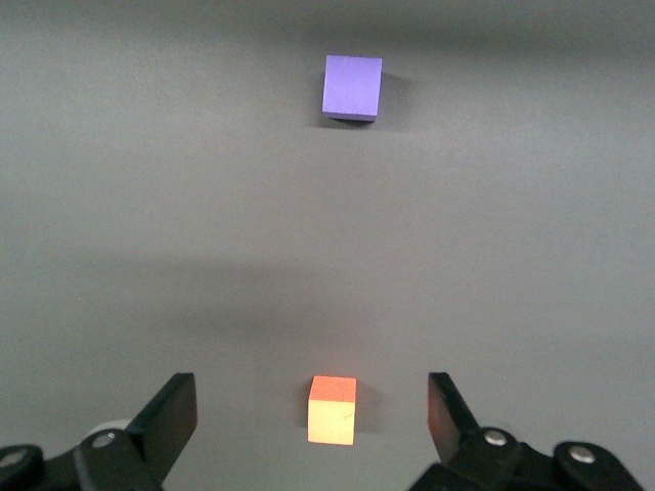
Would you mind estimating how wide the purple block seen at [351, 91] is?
6.0 centimetres
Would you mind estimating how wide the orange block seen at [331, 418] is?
6.0 centimetres
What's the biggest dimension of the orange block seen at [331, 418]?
8.6 centimetres
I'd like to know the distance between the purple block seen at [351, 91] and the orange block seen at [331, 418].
40.5 centimetres
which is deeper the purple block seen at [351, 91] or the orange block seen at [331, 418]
The orange block
